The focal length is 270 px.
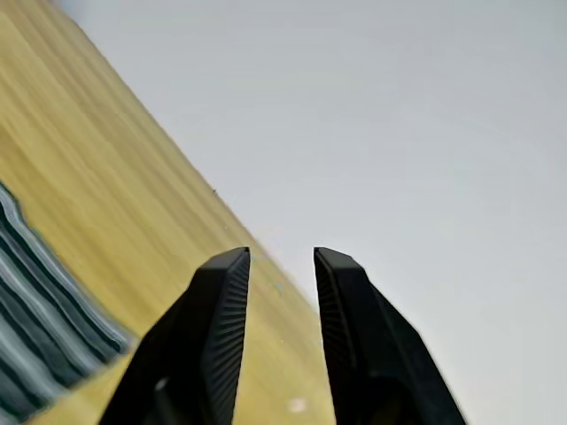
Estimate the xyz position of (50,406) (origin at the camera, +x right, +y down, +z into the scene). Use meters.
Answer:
(-0.151, 0.116, 0.170)

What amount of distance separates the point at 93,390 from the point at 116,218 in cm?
22.4

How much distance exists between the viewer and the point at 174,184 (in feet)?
1.896

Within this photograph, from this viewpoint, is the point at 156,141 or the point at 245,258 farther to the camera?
the point at 156,141

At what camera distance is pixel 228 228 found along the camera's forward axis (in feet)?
2.111

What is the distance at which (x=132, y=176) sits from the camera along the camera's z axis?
1.541ft

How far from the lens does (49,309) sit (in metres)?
0.213

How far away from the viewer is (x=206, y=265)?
7.7 cm

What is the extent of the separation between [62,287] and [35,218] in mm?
82

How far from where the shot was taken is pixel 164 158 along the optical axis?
0.626 meters

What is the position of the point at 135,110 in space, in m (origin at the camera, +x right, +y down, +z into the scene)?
(-0.384, -0.305, 0.698)

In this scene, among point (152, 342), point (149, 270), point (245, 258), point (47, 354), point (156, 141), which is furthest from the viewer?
point (156, 141)

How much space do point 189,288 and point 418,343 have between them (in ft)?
0.181

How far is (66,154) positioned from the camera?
36.5 cm

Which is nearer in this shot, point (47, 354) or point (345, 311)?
point (345, 311)

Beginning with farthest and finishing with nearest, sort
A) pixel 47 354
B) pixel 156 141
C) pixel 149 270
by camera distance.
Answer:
pixel 156 141 → pixel 149 270 → pixel 47 354

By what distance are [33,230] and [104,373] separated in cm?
14.9

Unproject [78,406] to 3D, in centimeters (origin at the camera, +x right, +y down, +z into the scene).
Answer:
(-14.1, 12.3, 18.2)

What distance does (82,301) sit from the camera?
241mm

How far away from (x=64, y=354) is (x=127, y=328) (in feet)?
0.194

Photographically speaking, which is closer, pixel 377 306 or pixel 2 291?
pixel 377 306

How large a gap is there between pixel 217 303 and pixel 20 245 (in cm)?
26.6

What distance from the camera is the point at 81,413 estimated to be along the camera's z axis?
18.1 centimetres
